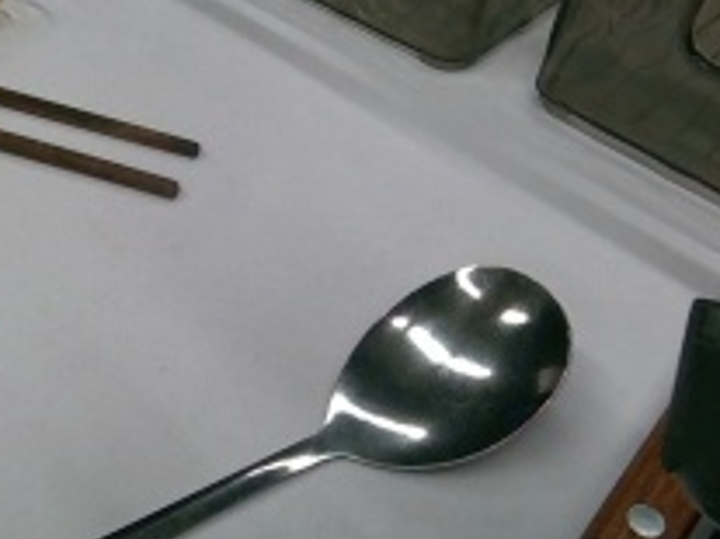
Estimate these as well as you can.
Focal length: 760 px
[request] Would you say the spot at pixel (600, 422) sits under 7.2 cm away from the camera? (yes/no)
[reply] No
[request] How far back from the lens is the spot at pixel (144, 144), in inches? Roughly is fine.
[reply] In this image, the depth of the spot at pixel (144, 144) is roughly 8 in.
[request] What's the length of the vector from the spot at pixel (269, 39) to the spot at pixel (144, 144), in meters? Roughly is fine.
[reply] In the real scene, the spot at pixel (269, 39) and the spot at pixel (144, 144) are separated by 0.06 m, point to point.
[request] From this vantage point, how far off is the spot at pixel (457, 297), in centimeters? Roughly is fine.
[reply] The distance from the camera to the spot at pixel (457, 297) is 16 cm.
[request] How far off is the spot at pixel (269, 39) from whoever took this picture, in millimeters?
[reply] The spot at pixel (269, 39) is at a depth of 243 mm.
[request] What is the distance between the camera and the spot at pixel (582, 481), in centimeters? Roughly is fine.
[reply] The camera sees the spot at pixel (582, 481) at a depth of 15 cm.
